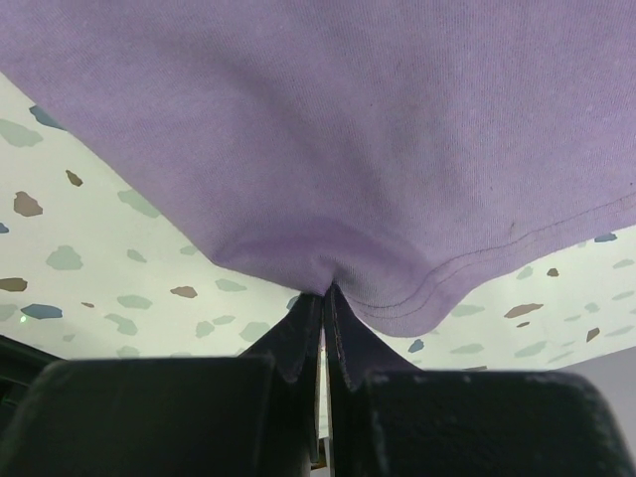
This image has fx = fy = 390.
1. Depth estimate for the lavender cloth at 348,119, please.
11.9 cm
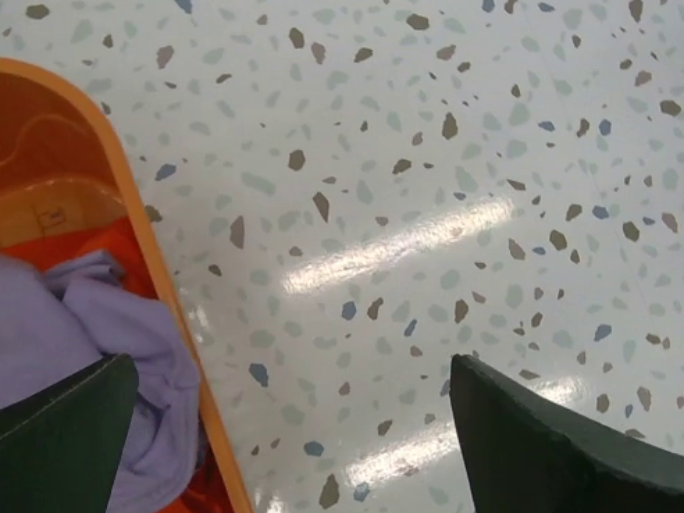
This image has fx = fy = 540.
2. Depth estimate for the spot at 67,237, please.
38.2 cm
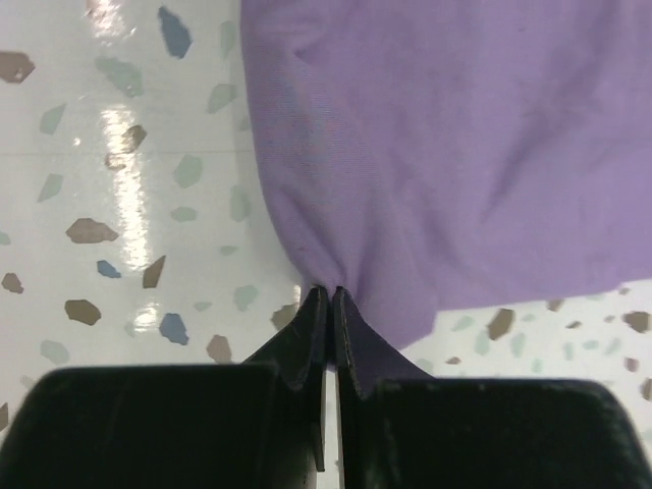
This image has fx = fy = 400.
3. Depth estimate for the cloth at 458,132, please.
19.2 cm
